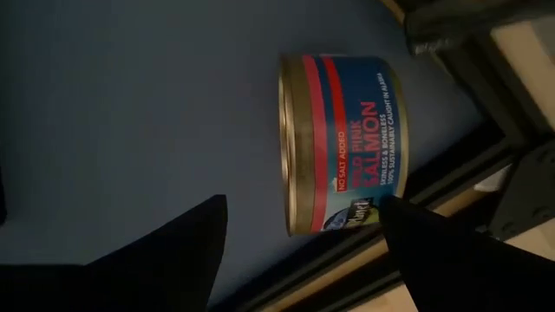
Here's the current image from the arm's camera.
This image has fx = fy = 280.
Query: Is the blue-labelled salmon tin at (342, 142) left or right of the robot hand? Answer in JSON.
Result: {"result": "right"}
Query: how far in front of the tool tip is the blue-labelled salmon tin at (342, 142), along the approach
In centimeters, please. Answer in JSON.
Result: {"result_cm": 0.7}
